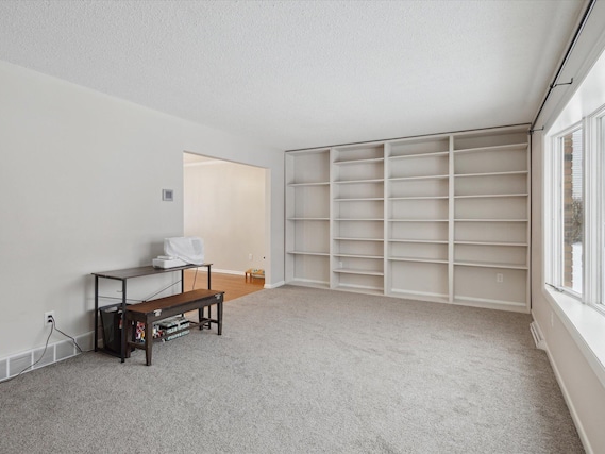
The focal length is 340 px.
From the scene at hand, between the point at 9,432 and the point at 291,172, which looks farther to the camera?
the point at 291,172

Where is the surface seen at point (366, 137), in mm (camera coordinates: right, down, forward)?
(938, -1304, 4872)

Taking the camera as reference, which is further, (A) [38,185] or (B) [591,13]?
(A) [38,185]

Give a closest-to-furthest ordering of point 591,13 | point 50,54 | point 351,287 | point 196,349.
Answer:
point 591,13 → point 50,54 → point 196,349 → point 351,287

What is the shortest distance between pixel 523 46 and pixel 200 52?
2.20m

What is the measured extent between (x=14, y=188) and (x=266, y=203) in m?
3.39

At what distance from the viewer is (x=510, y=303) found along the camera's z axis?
4366 millimetres

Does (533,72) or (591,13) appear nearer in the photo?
(591,13)

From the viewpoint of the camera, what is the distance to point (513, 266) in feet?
13.8

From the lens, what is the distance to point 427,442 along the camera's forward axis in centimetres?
174

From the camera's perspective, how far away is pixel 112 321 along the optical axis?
116 inches

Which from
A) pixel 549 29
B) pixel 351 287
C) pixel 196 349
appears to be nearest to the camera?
pixel 549 29

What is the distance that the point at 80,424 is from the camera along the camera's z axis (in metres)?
1.96

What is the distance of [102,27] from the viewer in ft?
6.88

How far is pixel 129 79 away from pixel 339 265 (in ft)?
12.9

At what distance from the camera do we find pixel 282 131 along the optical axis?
178 inches

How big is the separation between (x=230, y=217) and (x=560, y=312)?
592 centimetres

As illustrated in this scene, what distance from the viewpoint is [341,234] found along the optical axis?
18.6ft

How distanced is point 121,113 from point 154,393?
2.60m

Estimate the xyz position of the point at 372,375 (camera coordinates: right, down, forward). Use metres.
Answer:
(0.53, 1.11, 2.50)

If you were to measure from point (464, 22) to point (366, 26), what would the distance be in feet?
1.88

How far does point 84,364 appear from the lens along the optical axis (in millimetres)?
2783

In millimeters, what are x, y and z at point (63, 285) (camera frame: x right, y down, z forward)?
(-2037, 499, 2957)
